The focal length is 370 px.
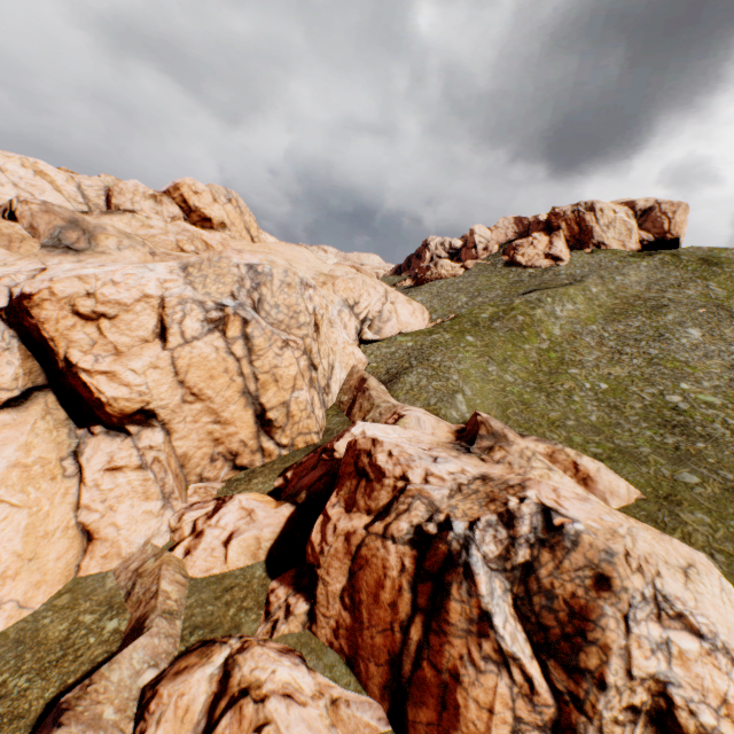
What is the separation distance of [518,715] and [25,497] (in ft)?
74.0

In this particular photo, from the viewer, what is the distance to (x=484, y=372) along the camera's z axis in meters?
38.3

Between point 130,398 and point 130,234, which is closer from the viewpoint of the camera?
point 130,398

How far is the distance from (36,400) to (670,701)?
29931 millimetres

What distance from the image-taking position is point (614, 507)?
22438mm

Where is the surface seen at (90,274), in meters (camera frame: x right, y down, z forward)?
(-15.31, -5.10, 20.28)

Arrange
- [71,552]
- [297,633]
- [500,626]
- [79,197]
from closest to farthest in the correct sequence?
[500,626] < [297,633] < [71,552] < [79,197]

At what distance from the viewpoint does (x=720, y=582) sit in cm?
1290

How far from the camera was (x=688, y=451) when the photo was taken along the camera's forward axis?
2731 centimetres

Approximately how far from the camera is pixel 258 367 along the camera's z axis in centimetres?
2588

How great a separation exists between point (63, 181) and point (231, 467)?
36568 millimetres

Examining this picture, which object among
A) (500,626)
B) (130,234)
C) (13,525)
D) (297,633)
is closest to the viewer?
(500,626)

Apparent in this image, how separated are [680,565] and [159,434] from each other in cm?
2515

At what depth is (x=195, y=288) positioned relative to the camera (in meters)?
24.5

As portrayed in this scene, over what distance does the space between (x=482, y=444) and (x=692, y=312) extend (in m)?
46.2

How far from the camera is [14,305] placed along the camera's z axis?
1997 centimetres

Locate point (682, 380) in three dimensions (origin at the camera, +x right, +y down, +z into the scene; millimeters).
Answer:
(31989, 1335, 37156)

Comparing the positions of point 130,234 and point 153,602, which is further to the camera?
point 130,234

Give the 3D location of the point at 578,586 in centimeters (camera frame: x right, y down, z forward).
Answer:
(686, 713, 1191)

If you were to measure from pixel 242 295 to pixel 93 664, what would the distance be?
2025cm

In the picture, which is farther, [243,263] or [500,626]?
[243,263]

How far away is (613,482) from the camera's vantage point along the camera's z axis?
75.2 ft

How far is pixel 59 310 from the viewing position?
64.6ft
